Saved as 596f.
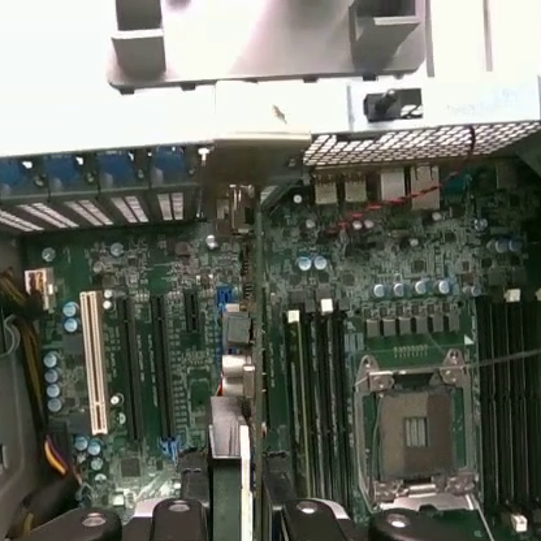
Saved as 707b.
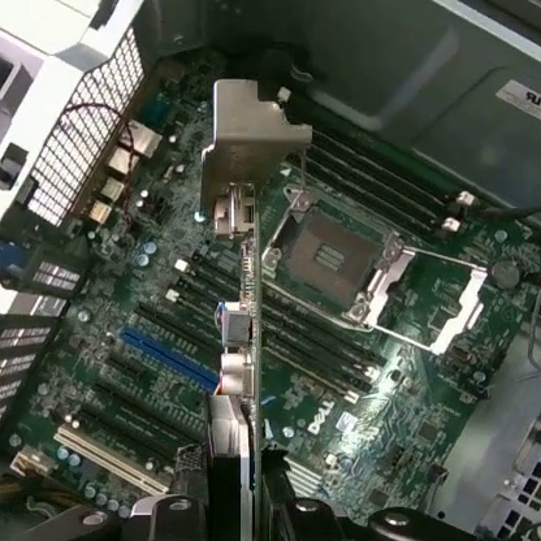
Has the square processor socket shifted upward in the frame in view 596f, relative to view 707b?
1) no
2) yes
1)
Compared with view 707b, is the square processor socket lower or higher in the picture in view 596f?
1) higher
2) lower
2)
